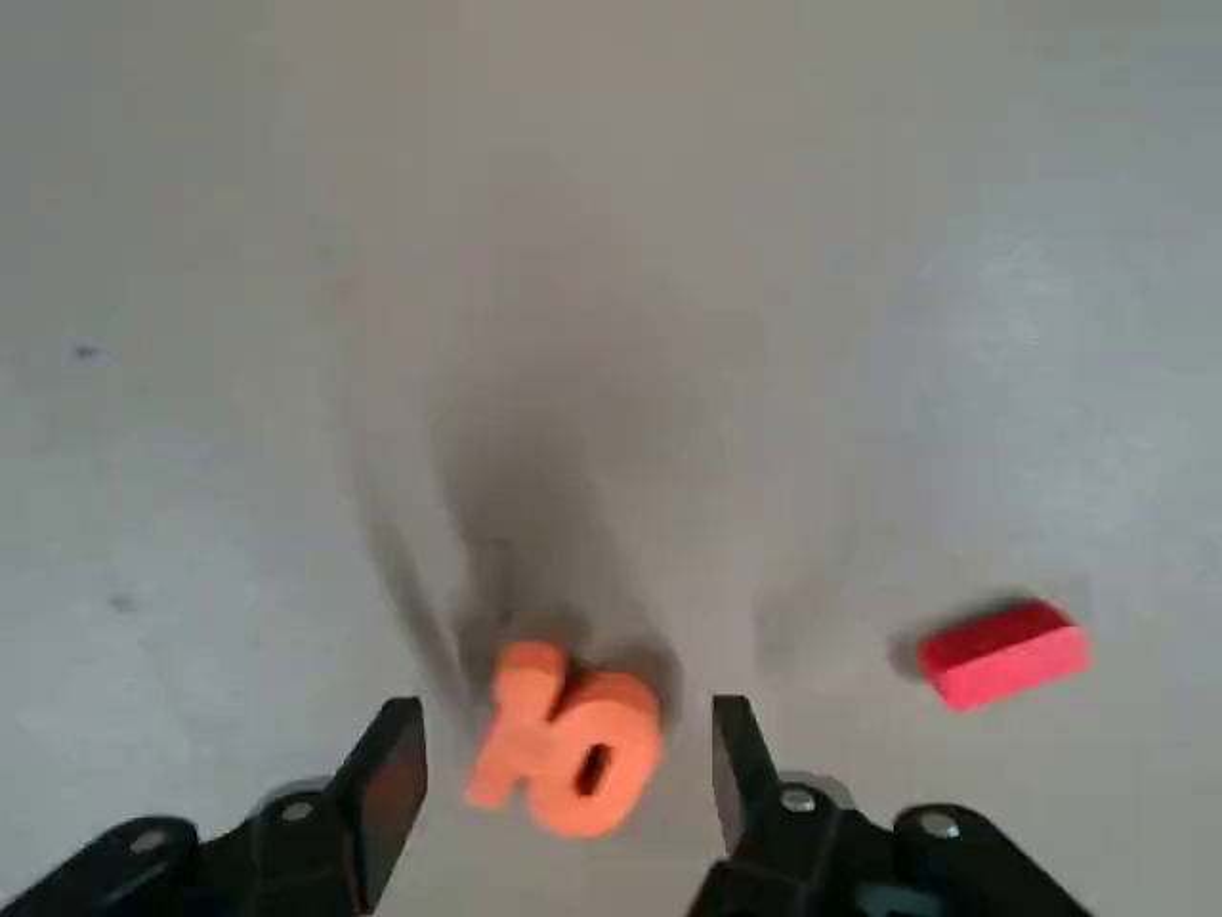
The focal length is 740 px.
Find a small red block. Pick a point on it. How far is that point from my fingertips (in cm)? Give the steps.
Where the fingertips would meet: pixel (573, 721), depth ≈ 15.6 cm
Small red block: pixel (995, 658), depth ≈ 15.9 cm
Forward = object depth - fingertip depth = 15.9 - 15.6 = 0.3 cm
Right of the fingertips ≈ 9.1 cm
Down from the fingertips ≈ -1.2 cm
Total distance = sqrt(forward^2 + right^2 + down^2) = sqrt(0.3^2 + 9.1^2 + (-1.2)^2) = 9.2 cm
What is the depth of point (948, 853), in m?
0.092
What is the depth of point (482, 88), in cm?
14.0
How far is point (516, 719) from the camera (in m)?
0.152
